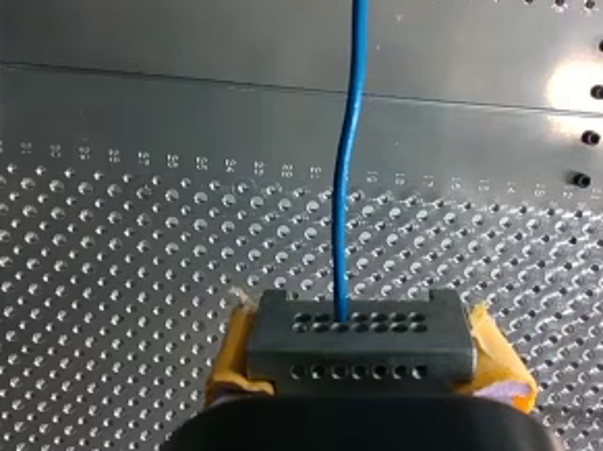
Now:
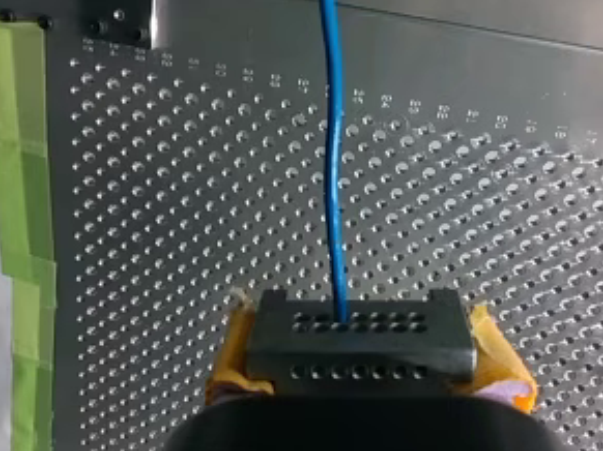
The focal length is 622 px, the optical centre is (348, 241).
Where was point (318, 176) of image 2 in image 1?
[173, 247]
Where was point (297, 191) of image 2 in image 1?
[153, 264]
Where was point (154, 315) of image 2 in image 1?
[15, 416]
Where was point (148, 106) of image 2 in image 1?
out of view
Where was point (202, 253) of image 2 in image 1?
[59, 342]
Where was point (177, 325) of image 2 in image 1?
[42, 424]
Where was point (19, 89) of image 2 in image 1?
out of view
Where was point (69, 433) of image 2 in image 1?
out of view
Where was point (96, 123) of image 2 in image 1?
out of view
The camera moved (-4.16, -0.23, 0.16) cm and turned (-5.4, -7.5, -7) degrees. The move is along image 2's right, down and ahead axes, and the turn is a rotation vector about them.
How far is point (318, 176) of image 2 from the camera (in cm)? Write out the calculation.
Match in image 1: (173, 247)
Lens distortion: small
Without the rotation = (173, 247) rotated by (5.4, 7.5, 7) degrees = (262, 173)
Disparity in x = 262 - 318 = -56 px
Pixels from centre = 262 - 348 = -86 px
Depth = (focal length * move right - pixels from centre * move ahead) / disparity = (622 * (-4.16) - (-86) * 0.16) / (-56) = (-2587.52 - (-13.76)) / (-56) = -2573.76 / (-56) = 46.0 cm
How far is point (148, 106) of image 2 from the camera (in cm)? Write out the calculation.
Match in image 1: out of view, so can't triangulate
Depth by eye ≈ 46.4 cm
